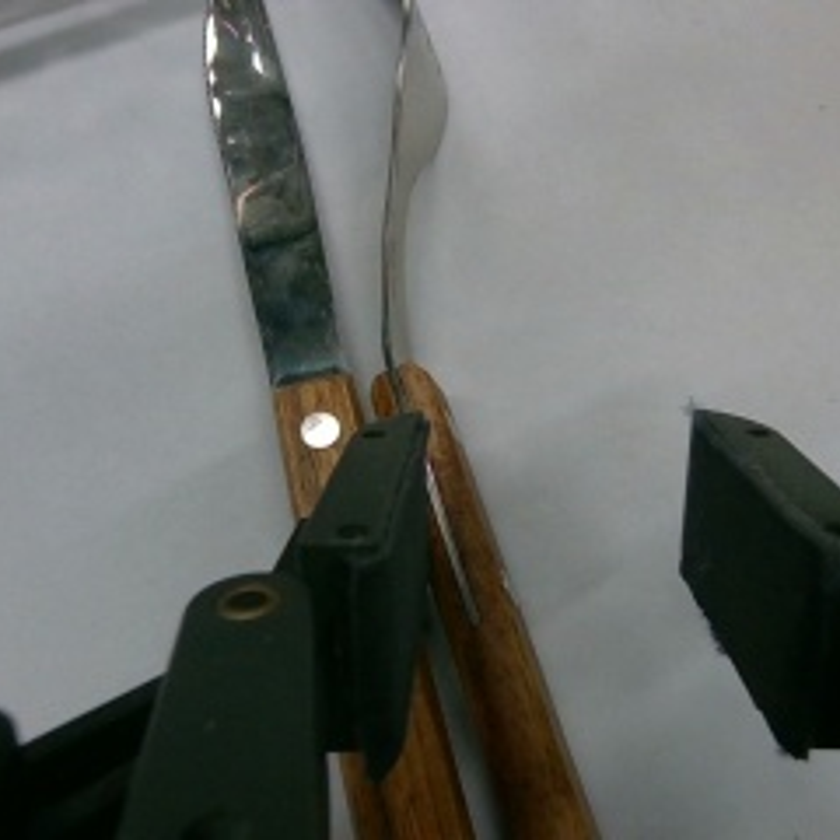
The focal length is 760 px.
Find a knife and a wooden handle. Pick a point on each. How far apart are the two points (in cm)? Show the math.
Knife: pixel (411, 806), depth ≈ 9.8 cm
Wooden handle: pixel (540, 792), depth ≈ 10.8 cm
Difference in the image plane ≈ 1.8 cm
Depth difference = 10.8 - 9.8 = 1.0 cm
Distance = sqrt(difference in the image plane^2 + depth difference^2) = sqrt(1.8^2 + 1.0^2) = 2.1 cm
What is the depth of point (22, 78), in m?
0.15
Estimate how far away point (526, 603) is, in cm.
12.2
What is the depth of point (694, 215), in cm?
14.9
